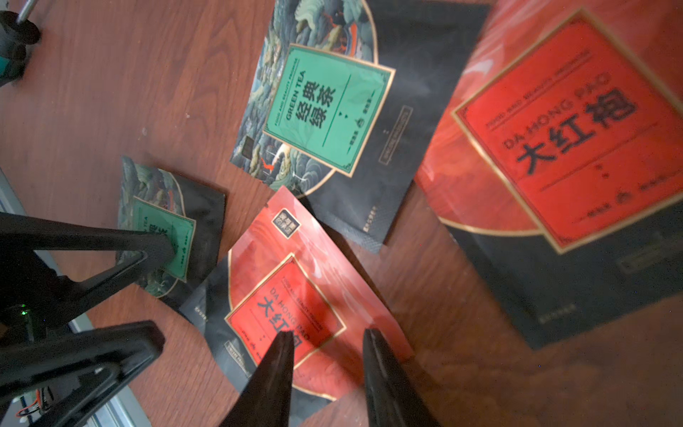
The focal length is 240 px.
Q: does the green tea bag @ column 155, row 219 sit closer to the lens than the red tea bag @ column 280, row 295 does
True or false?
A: false
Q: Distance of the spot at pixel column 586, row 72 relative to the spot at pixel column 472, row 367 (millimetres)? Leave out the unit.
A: 90
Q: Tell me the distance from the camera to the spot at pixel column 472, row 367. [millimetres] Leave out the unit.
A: 82
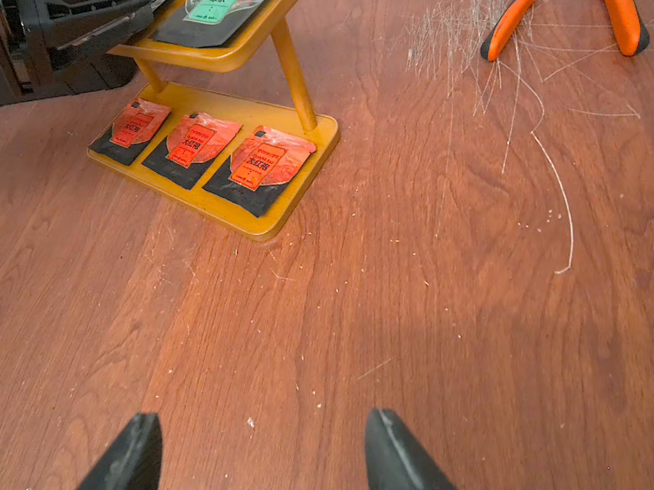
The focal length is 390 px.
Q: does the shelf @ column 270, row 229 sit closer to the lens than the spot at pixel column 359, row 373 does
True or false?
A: false
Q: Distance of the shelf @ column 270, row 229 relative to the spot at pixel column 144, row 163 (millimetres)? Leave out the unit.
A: 177
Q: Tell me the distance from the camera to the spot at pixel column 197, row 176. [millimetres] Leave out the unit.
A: 369
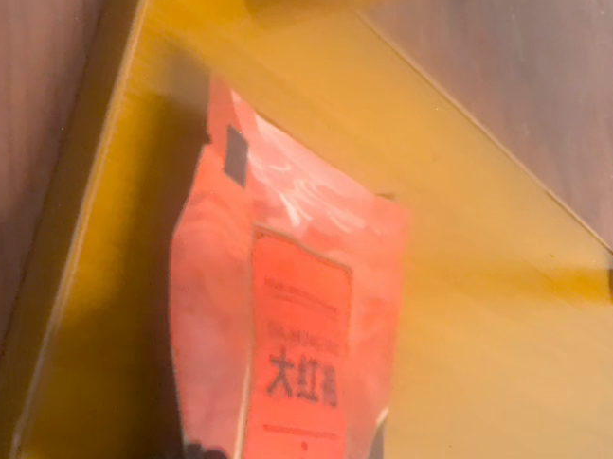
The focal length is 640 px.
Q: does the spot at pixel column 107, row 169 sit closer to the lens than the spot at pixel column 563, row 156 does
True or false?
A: true
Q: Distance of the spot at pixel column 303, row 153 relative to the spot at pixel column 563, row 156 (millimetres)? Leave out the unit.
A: 200
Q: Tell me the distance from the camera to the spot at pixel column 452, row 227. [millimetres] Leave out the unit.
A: 196
